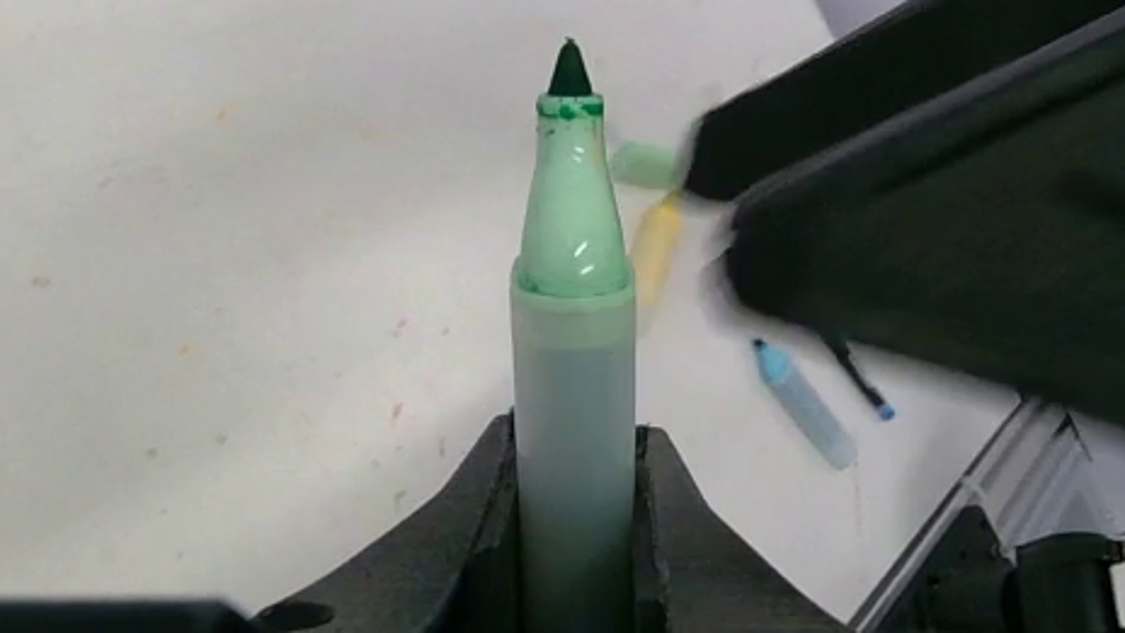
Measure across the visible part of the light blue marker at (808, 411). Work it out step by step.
Real size ≈ 10.4 cm
Opposite edges: (754, 341), (849, 464)
Apparent size = √((849 − 754)² + (464 − 341)²) = 155 px
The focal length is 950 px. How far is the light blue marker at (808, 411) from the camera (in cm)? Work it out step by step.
Depth = focal length × real size / apparent size = 950 × 10.4 / 155 = 63.7 cm
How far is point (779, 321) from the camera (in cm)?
9.7
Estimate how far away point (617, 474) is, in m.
0.110
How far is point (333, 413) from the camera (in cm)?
40.8
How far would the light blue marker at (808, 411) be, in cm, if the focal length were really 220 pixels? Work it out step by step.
Depth = focal length × real size / apparent size = 220 × 10.4 / 155 = 14.8 cm
